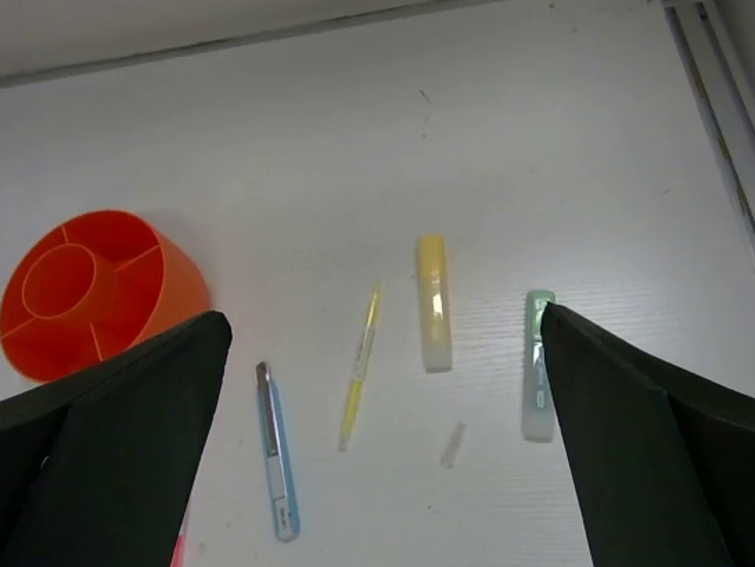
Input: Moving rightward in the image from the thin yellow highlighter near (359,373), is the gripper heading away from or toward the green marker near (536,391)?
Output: toward
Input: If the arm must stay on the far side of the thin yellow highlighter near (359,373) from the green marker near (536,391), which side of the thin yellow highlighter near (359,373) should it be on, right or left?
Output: left
